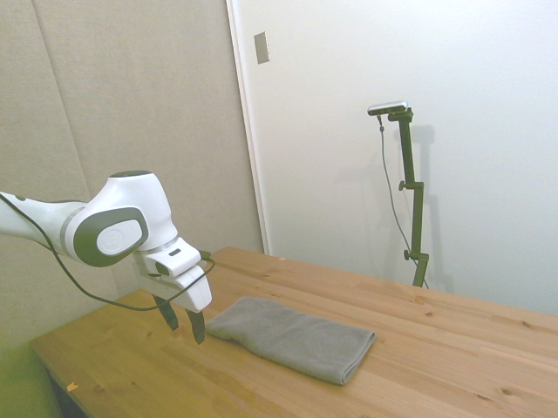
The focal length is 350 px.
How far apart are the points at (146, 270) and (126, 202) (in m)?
0.136
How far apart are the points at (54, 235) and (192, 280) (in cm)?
22.8
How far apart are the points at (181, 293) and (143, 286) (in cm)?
14.2
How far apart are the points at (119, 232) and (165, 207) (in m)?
0.096
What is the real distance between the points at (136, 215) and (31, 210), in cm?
16.2
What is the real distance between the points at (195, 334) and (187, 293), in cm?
12.0
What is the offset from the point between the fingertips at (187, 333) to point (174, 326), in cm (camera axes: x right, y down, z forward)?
-3.3, -0.9, 2.1
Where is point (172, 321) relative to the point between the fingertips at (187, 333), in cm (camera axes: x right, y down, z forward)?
-3.7, -2.0, 1.5
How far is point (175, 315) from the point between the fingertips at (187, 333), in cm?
4.9
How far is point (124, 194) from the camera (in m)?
0.554
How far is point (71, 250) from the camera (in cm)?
52.2
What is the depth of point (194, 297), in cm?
59.5
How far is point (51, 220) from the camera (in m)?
0.562
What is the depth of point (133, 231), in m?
0.544
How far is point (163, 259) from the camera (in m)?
0.593
